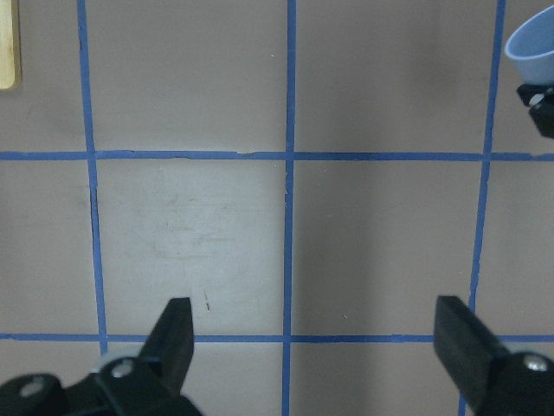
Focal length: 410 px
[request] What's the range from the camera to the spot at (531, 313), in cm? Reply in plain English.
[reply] It's about 52.3 centimeters away.
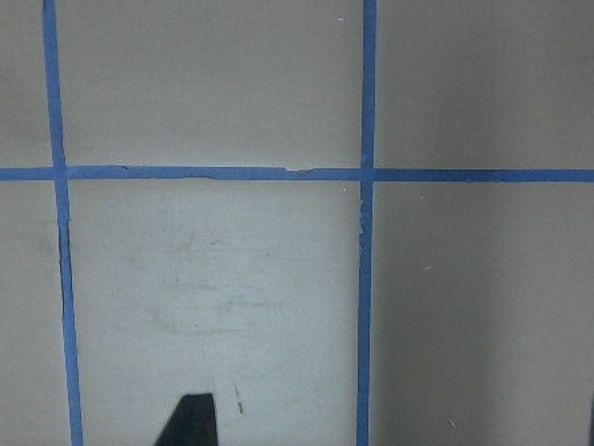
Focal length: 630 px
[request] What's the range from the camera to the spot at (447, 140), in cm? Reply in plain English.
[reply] It's about 47.7 centimeters away.
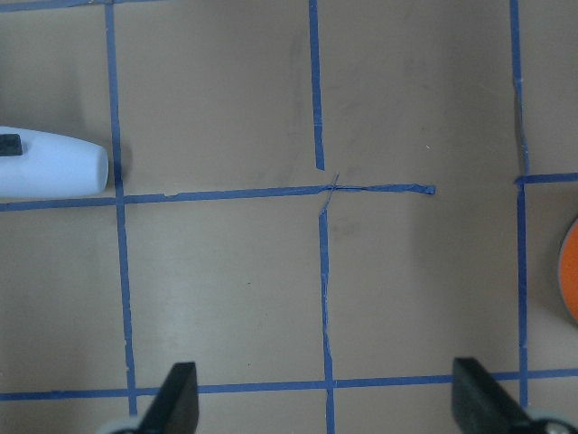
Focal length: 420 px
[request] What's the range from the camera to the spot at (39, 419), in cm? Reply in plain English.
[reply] It's about 52.7 centimeters away.
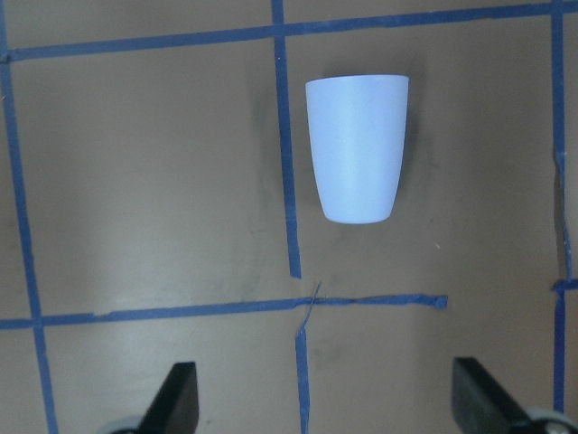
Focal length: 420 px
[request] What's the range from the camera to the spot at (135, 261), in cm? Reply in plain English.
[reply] It's about 38.0 centimeters away.
